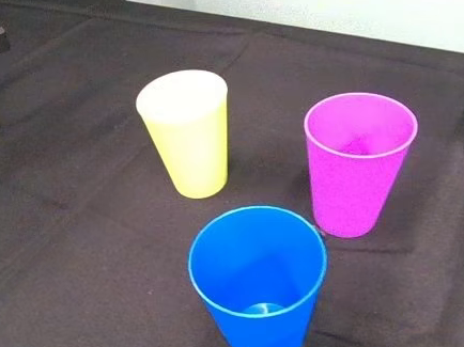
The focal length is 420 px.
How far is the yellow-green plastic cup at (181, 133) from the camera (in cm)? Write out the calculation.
Real size ≈ 9.3 cm
Endpoints: (181, 71), (181, 193)
Apparent size = 193 − 71 = 122 px
Depth = focal length × real size ÷ apparent size = 420 × 9.3 ÷ 122 = 32.0 cm
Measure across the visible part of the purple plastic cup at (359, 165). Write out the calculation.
Real size ≈ 5.7 cm
Endpoints: (307, 142), (393, 181)
Apparent size = √((393 − 307)² + (181 − 142)²) = 94 px
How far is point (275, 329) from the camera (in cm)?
19.6
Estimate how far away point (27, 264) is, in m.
0.320
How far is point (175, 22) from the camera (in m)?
0.555
